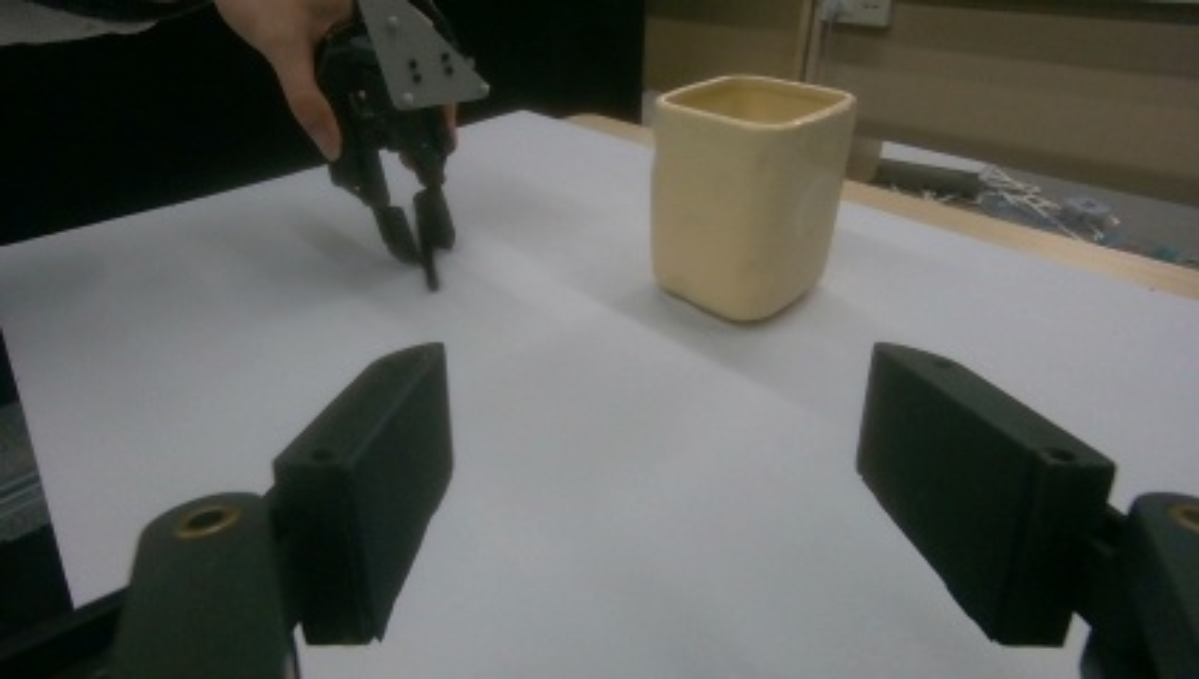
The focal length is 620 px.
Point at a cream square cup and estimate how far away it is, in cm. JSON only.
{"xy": [750, 134], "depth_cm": 27.5}
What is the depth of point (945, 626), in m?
0.20
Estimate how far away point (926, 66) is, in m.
1.30
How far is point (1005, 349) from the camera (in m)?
0.31
